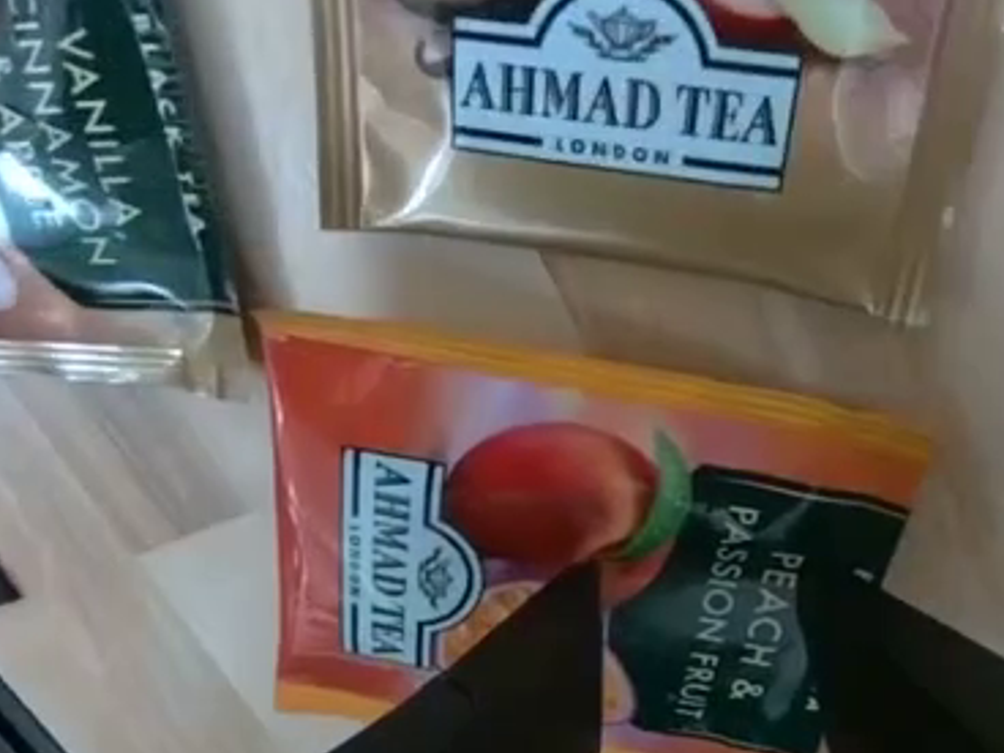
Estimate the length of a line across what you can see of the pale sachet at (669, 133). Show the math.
Actual size ≈ 5.5 cm
Endpoints: (323, 133), (969, 133)
Size in the image = 969 - 323 = 646 px
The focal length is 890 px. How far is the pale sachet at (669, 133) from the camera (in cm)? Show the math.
Distance = focal length · actual size / size in the image = 890 · 5.5 / 646 = 7.6 cm
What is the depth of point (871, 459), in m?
0.082
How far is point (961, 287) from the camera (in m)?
0.076
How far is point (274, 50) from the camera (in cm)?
7.9
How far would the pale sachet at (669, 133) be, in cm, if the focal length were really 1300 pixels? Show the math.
Distance = focal length · actual size / size in the image = 1300 · 5.5 / 646 = 11.1 cm
